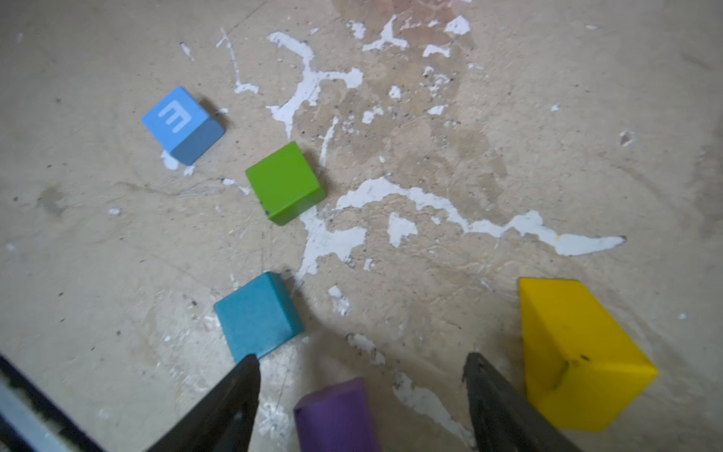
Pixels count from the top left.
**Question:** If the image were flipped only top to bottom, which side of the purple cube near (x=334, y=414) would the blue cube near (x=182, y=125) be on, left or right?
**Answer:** left

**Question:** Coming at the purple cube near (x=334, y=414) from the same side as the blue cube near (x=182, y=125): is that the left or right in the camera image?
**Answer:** left

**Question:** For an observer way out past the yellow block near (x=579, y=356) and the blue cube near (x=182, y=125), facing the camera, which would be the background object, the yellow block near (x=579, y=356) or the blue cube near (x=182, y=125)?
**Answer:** the yellow block

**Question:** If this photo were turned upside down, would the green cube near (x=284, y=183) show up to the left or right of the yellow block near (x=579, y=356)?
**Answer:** right

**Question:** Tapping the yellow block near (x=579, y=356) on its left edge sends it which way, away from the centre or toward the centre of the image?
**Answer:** away from the centre

